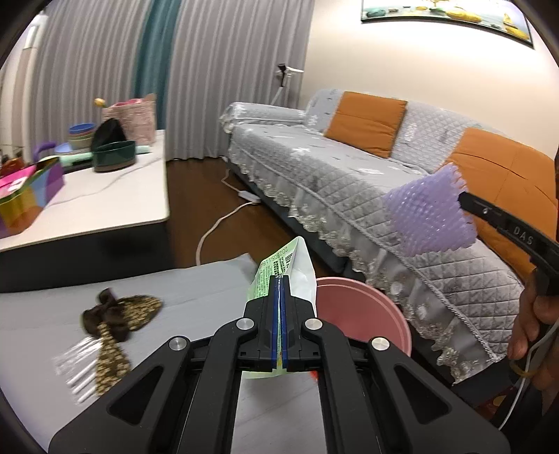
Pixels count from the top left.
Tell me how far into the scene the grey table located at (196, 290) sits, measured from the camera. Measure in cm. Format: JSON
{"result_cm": 30.4}
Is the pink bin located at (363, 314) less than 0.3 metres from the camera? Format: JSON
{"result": false}
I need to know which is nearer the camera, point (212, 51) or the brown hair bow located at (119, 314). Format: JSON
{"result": "brown hair bow located at (119, 314)"}
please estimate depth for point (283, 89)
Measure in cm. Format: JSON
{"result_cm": 189.8}
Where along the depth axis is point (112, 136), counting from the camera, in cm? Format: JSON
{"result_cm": 47.2}
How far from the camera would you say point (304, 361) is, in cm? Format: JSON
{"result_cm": 6.6}
